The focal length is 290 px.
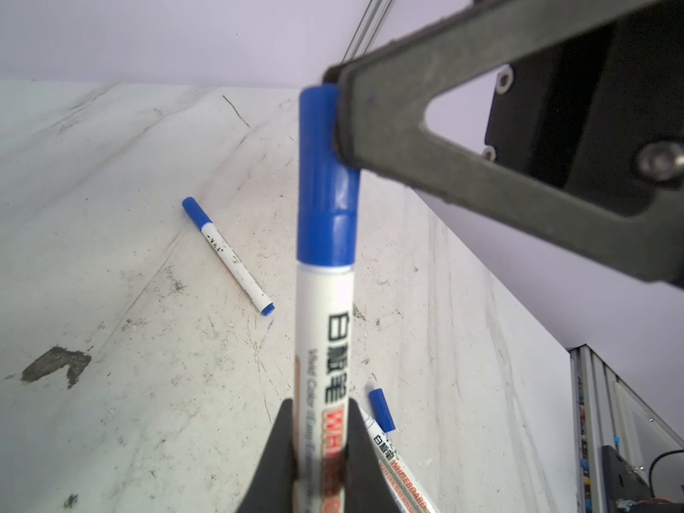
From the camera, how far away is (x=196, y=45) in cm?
37.2

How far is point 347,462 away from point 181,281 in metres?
0.23

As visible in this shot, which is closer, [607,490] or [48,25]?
[48,25]

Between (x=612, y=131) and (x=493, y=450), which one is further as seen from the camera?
(x=493, y=450)

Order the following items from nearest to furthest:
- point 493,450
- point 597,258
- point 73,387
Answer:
point 597,258 < point 73,387 < point 493,450

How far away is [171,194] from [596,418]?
677 millimetres

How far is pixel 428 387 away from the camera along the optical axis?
0.34 meters

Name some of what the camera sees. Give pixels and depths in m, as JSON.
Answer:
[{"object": "blue cap", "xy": [326, 177], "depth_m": 0.057}, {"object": "pen", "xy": [324, 337], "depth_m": 0.063}]

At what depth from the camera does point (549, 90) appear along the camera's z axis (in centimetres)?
8.1

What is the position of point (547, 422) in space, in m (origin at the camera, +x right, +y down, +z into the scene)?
(0.275, 0.208, 0.415)

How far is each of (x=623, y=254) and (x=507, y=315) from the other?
51.2 cm

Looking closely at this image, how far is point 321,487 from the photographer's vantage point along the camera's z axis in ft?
0.23

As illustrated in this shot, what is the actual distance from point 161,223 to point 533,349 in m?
0.57

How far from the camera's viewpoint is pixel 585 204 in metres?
0.06

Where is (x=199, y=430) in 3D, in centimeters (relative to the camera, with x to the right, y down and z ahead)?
(-10.1, 11.4, 19.7)

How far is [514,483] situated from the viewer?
326 mm

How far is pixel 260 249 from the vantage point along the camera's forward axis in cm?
31.0

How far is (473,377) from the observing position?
1.258 feet
